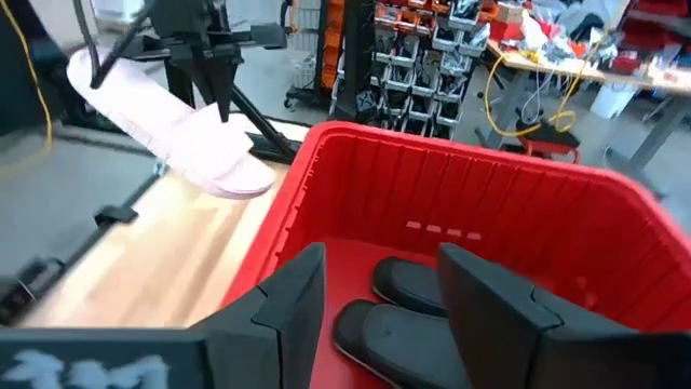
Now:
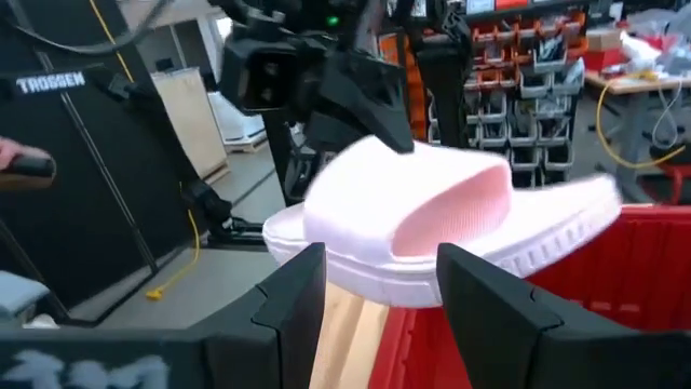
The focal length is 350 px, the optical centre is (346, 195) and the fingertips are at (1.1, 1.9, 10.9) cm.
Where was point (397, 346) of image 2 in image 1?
[273, 240]
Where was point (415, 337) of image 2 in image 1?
[291, 234]
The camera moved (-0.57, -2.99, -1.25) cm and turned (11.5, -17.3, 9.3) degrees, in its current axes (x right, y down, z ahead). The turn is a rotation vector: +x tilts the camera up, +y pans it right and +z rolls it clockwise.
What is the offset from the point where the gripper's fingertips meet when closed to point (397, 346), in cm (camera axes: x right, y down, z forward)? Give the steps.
Same point in image 1: (273, 240)
Lens distortion: small
With the camera's turn undone = (273, 240) rotated by (-11.5, 17.3, -9.3) degrees = (393, 316)
Parallax in y = 316 - 346 = -30 px
Pixels from centre = 316 - 195 = 121 px
Depth = (focal length · move down - pixels from centre · move ahead) / parallax = (350 · (-2.99) - 121 · (-1.25)) / (-30) = (-1046.5 - (-151.25)) / (-30) = -895.25 / (-30) = 29.8 cm
Right of the camera = (x - centre x) · depth / focal length = (397 - 346) · 29.8 / 350 = 4.3 cm
Down from the camera = (y - centre y) · depth / focal length = (346 - 195) · 29.8 / 350 = 12.9 cm
Offset = (right, down, depth) - fingertips = (4.3, 12.9, 29.8) - (1.1, 1.9, 10.9) = (3.2, 11.0, 18.9) cm
Between the fingers? no
